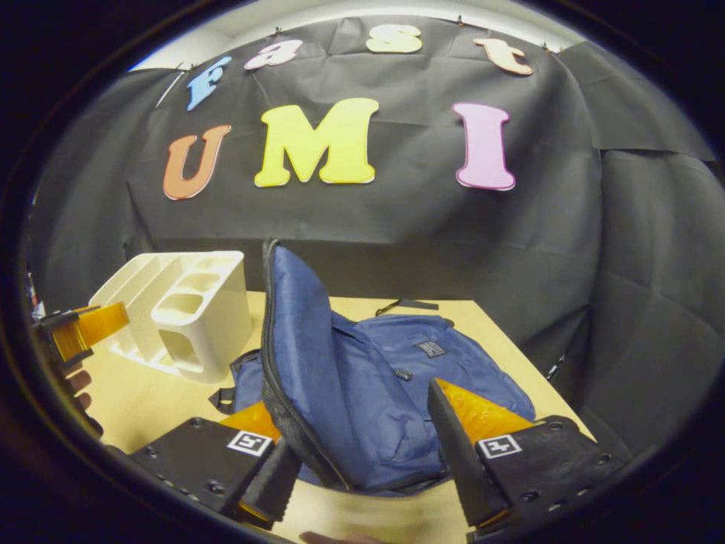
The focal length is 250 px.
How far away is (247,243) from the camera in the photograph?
68.5 centimetres

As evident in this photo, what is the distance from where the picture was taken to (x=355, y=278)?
2.254ft

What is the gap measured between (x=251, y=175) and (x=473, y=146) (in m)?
0.629

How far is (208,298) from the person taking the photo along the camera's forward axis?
12.31 inches

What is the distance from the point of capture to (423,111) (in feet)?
1.769

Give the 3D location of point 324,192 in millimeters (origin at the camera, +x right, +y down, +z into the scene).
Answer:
(-103, -246, 635)

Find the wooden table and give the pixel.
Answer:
[146,400]

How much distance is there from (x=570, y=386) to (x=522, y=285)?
53.3cm

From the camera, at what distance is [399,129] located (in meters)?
0.563

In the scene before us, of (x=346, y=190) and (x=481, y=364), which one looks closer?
(x=481, y=364)

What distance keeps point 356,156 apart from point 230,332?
0.561m

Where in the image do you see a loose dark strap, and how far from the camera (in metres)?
[410,304], 0.674 metres

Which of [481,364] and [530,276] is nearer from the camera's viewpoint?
[481,364]

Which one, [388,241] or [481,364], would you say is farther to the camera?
[388,241]

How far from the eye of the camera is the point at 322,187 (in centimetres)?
63.3

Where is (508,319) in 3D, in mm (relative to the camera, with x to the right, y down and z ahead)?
(459, 158, 670)

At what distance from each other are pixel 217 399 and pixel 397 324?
0.333m

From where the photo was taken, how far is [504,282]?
2.117 ft

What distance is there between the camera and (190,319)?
0.266 m
